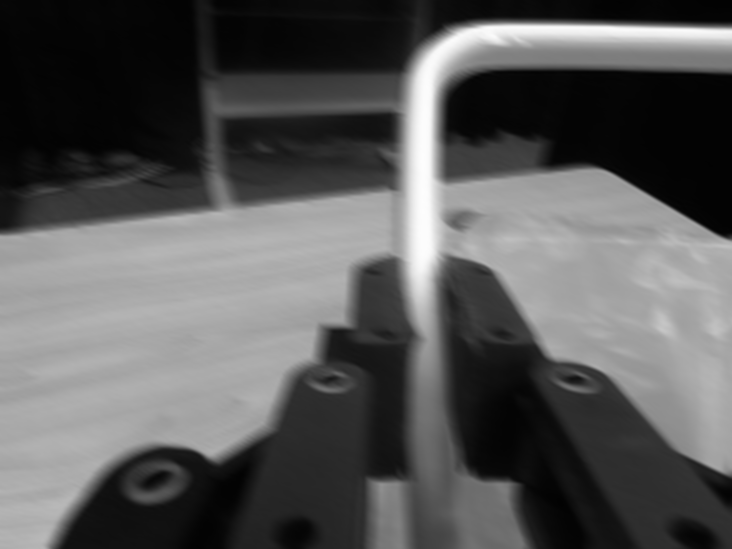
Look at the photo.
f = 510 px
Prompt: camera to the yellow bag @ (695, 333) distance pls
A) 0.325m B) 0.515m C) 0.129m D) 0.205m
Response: D

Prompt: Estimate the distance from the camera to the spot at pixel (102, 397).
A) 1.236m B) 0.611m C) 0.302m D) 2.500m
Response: C

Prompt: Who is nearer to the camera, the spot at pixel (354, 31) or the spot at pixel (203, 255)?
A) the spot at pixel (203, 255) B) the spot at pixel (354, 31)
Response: A

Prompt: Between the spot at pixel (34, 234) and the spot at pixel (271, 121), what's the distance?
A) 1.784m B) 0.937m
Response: A

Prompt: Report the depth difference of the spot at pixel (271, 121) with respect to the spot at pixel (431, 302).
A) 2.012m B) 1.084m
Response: A

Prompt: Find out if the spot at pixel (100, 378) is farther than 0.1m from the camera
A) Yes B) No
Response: A

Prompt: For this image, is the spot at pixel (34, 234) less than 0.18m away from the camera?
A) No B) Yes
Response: A

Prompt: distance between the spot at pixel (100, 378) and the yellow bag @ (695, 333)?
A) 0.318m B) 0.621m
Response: A

